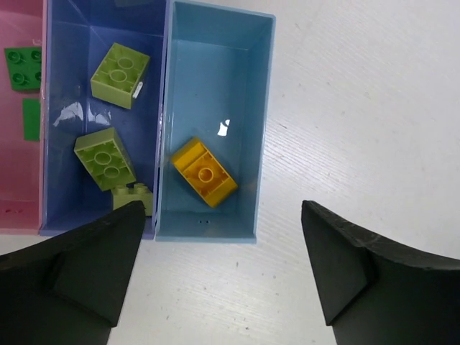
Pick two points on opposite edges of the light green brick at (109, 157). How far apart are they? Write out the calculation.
Actual span ≈ 3.4 cm
Endpoints: (86, 169), (125, 150)
Span in pixels = sqrt((125 - 86)^2 + (169 - 150)^2) = 43 px
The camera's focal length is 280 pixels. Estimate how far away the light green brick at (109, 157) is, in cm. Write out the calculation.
Depth = focal length * actual span / span in pixels = 280 * 3.4 / 43 = 22.1 cm
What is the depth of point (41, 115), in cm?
17.8
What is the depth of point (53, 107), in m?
0.186
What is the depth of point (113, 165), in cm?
23.5
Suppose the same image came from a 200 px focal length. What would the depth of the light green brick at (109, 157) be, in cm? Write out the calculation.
Depth = focal length * actual span / span in pixels = 200 * 3.4 / 43 = 15.8 cm
